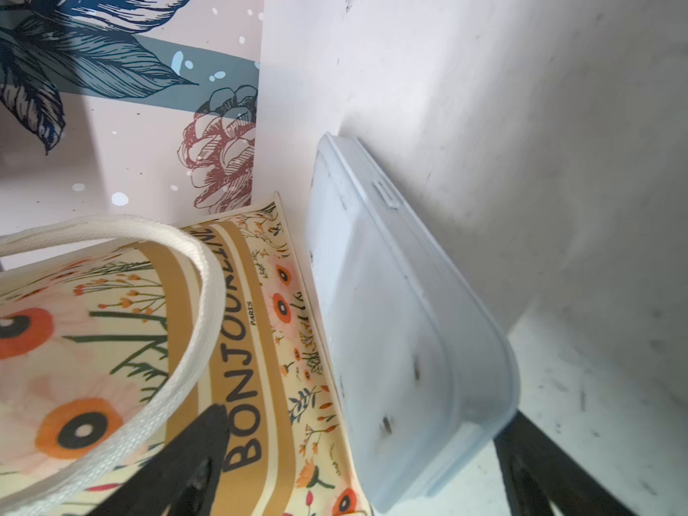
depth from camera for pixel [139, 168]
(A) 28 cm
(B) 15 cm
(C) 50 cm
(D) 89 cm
(C)
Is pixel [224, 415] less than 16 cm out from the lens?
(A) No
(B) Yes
(B)
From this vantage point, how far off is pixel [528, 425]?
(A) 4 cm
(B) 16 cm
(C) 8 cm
(C)
